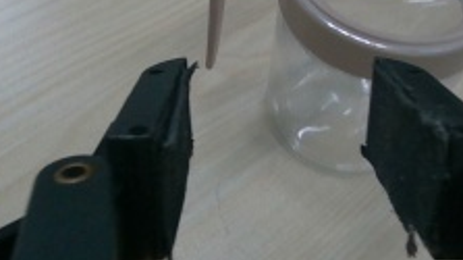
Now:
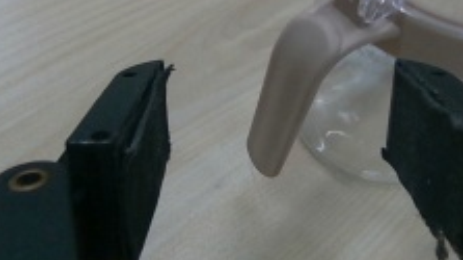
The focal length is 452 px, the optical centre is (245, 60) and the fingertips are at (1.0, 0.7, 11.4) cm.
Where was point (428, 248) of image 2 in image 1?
[400, 242]
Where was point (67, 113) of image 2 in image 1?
[87, 119]
